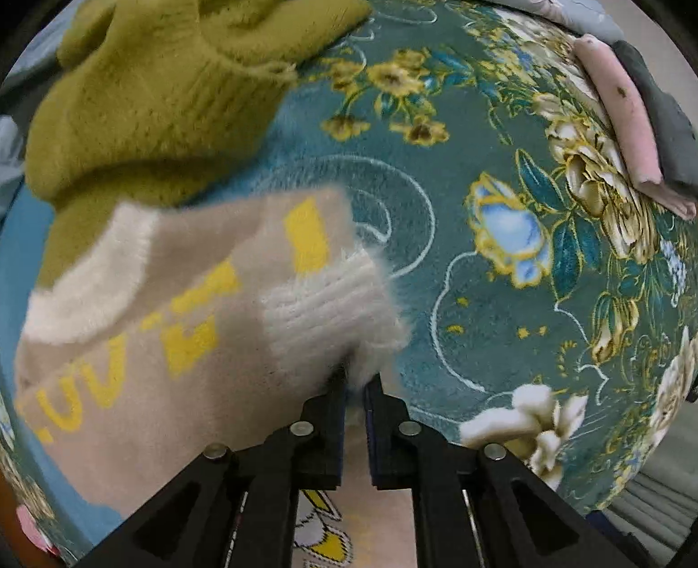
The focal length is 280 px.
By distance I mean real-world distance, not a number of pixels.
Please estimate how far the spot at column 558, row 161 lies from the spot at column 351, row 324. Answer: 235 mm
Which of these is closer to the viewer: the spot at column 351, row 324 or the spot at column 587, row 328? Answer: the spot at column 351, row 324
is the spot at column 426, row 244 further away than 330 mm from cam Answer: no
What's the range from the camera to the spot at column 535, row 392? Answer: 165 mm
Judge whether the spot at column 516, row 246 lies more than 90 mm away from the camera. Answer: yes
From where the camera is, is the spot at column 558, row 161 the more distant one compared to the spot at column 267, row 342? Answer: yes
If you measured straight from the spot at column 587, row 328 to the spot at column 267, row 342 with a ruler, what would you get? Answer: 249 mm
